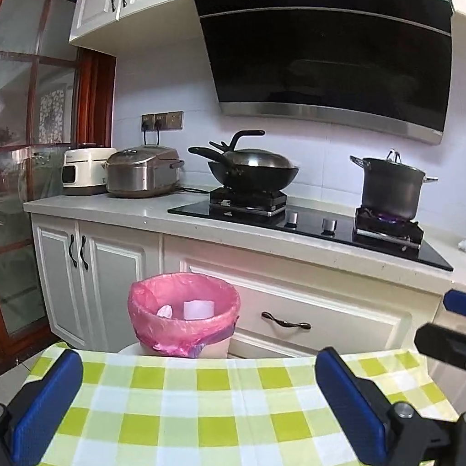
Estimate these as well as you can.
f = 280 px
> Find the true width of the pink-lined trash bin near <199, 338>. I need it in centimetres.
About 22.8 cm
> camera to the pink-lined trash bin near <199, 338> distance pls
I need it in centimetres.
About 53.1 cm
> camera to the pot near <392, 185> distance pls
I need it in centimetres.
About 62.0 cm
